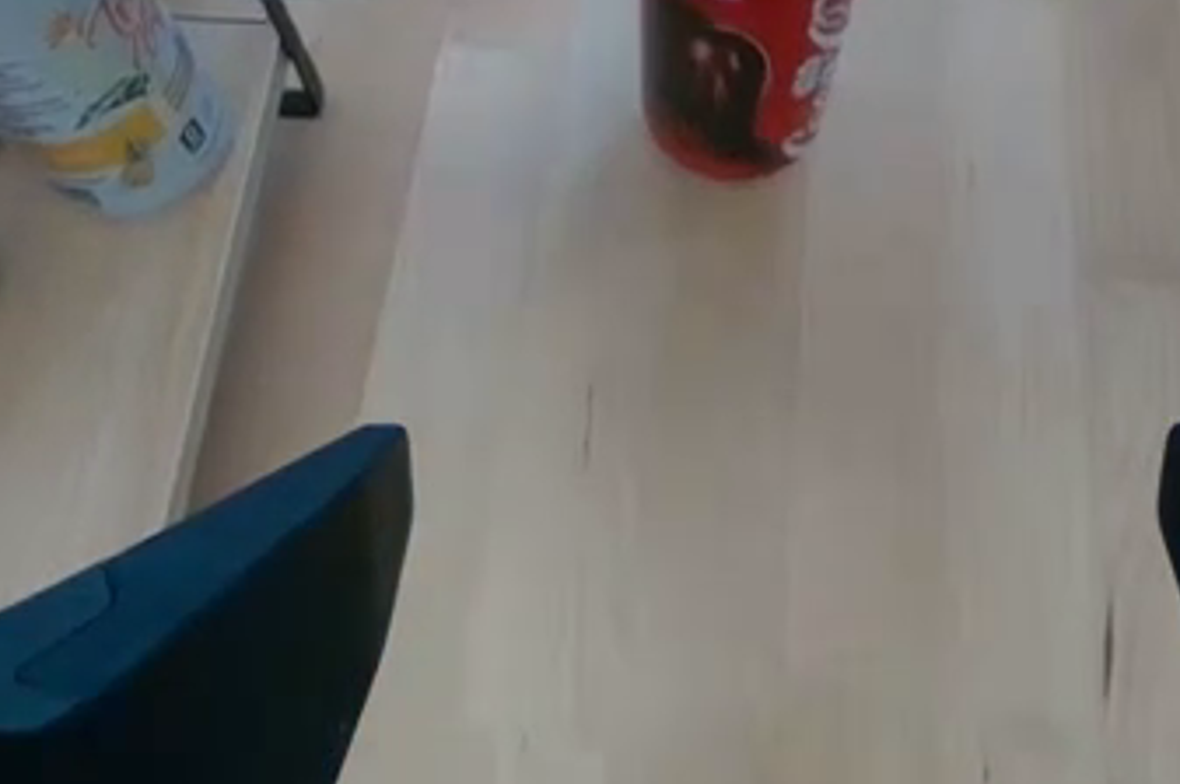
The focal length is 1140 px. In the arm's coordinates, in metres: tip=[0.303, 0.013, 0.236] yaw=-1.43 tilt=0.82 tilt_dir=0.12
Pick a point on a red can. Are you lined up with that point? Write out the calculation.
Red can: pixel (744, 19)
Going straight down, the gripper lands at: (692, 725)
Offset right in the image ≈ 0.013 m
Offset up in the image ≈ 0.176 m
Image right, in the arm's axes = (cos(yaw), sin(yaw)) = (cos(-1.43), sin(-1.43)) = (0.140, -0.990)
Image up, in the arm's axes = (-sin(yaw), cos(yaw)) = (0.990, 0.140)
Move = offset right × image right + offset up × image up = 0.013 × (0.140, -0.990) + 0.176 × (0.990, 0.140) = (0.176, 0.012) m
Goal = tip + move = (0.303, 0.013) + (0.176, 0.012) = (0.479, 0.025) m
Distance to move = √(0.176² + 0.012²) = 0.176 m
Lined up (within 0.02 m)? 0.176 ≥ 0.02, so no
